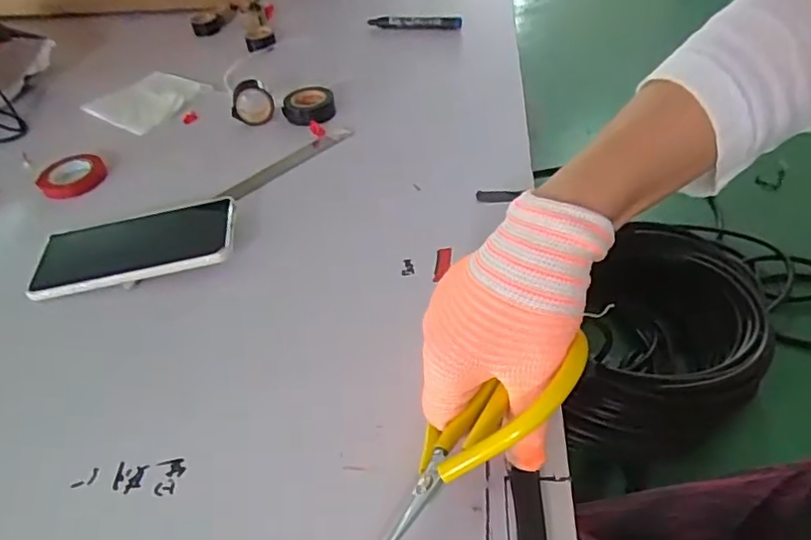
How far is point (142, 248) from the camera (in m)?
0.473
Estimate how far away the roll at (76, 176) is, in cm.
57.8
